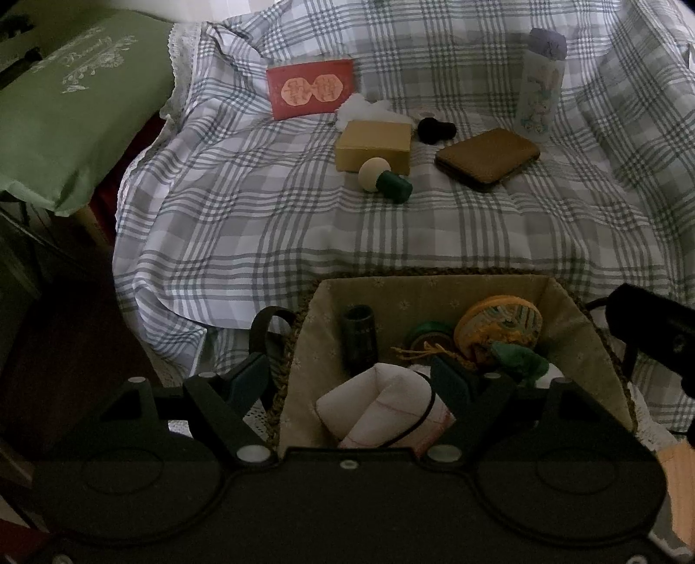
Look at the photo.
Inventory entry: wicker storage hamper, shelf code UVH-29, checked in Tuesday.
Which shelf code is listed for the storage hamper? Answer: The shelf code listed for the hamper is UVH-29.
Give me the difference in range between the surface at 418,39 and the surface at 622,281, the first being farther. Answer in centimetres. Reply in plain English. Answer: From the viewpoint, the surface at 418,39 is farther than the surface at 622,281 by approximately 17.5 cm.
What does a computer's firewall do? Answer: A firewall monitors network traffic and blocks connections that break its security rules.
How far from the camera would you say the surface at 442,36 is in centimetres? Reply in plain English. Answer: The distance from the camera to the surface at 442,36 is 40.5 cm.
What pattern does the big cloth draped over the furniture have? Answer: A grey and white plaid
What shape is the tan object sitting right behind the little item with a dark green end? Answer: It is a rectangular block, like a small box.
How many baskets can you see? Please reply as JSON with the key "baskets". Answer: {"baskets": 1}
